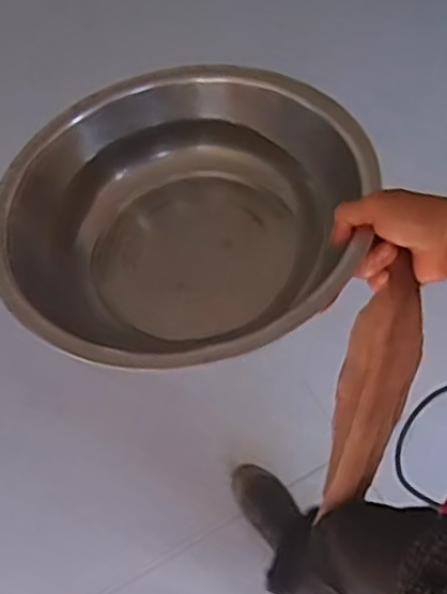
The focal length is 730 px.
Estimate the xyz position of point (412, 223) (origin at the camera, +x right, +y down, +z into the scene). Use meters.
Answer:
(0.132, -0.052, 0.513)

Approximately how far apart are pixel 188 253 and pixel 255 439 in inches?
32.40

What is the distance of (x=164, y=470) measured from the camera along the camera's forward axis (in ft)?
4.624

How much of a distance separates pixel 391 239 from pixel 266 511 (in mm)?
893

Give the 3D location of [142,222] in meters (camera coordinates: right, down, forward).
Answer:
(-0.077, -0.071, 0.690)

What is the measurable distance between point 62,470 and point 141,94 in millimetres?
906

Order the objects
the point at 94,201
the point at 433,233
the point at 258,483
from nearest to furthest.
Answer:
1. the point at 433,233
2. the point at 94,201
3. the point at 258,483

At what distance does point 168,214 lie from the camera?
2.241ft

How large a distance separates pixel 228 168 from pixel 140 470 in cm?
85.6

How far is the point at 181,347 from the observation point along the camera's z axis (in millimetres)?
617

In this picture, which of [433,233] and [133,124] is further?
[133,124]

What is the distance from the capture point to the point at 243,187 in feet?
2.274

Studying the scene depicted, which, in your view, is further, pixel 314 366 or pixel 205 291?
pixel 314 366

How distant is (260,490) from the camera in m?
1.337

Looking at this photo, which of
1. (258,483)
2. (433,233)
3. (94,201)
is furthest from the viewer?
(258,483)

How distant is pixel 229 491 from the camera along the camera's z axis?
4.550ft

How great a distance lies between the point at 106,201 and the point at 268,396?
850mm

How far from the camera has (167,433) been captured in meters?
1.427

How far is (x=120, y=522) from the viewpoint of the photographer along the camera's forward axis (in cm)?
135.4

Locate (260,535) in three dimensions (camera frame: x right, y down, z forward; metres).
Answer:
(0.063, 0.408, 1.320)

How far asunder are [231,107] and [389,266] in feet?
0.800

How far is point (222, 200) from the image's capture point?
0.695 metres

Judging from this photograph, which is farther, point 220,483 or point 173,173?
point 220,483
